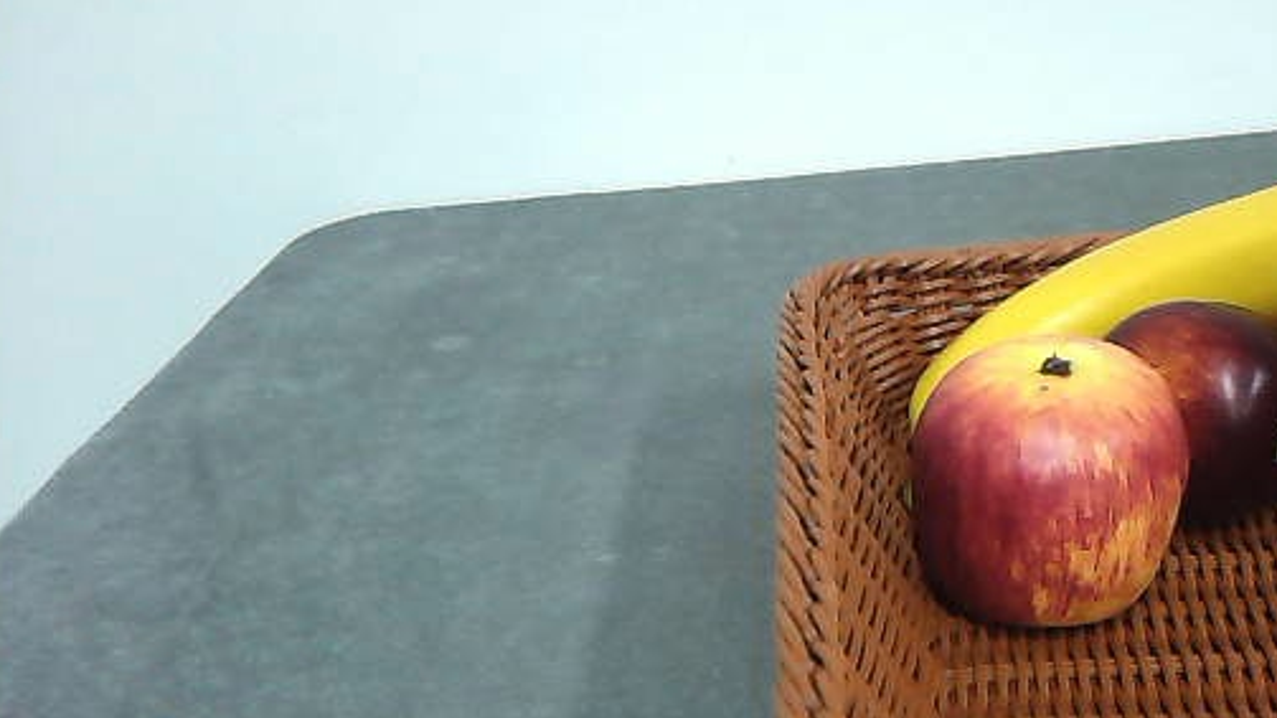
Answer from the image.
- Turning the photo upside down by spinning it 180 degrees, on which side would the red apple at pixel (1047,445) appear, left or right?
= left
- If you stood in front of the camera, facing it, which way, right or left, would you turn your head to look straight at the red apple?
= left
